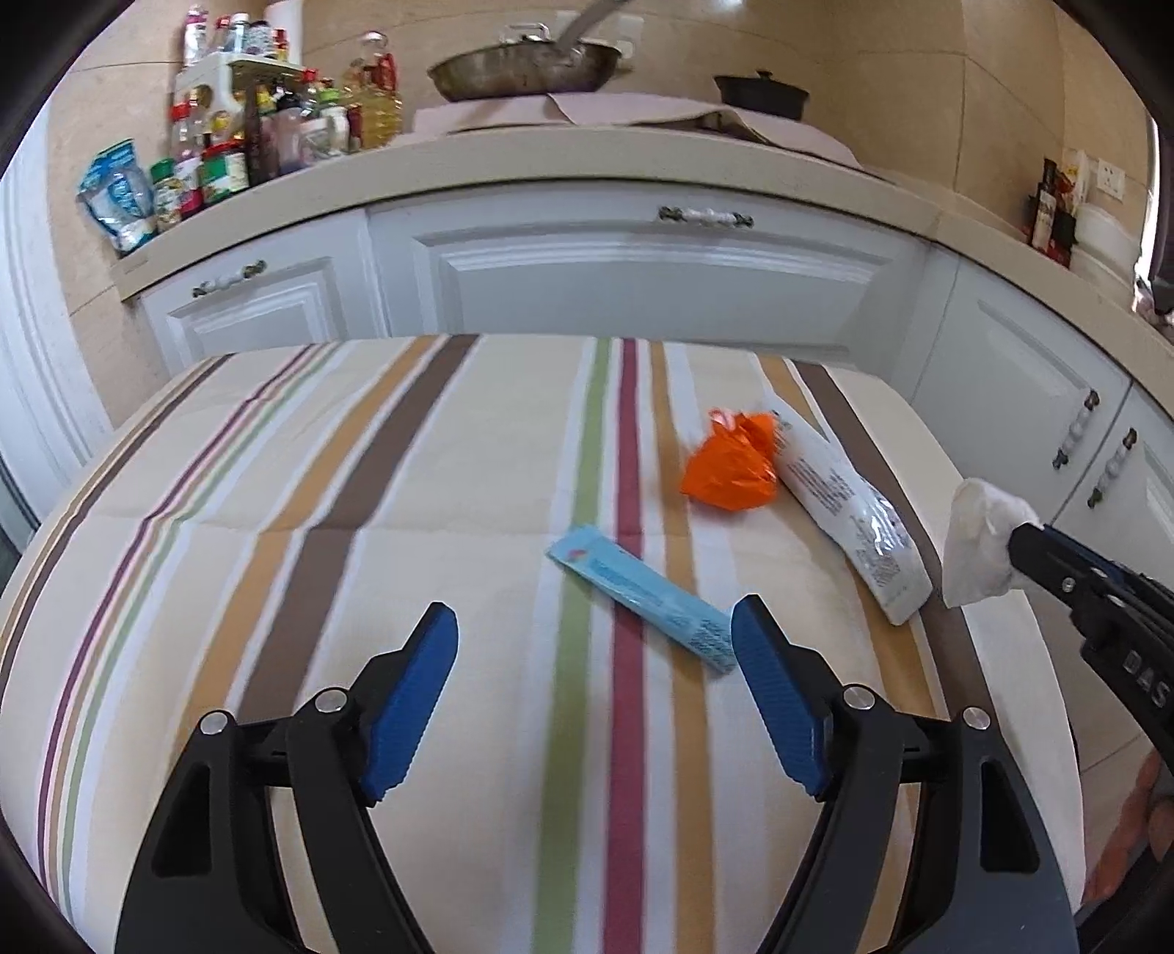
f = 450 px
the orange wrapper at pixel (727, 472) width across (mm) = 37
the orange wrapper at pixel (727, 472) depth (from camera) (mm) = 186
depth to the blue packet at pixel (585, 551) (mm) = 182
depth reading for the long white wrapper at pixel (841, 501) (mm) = 183
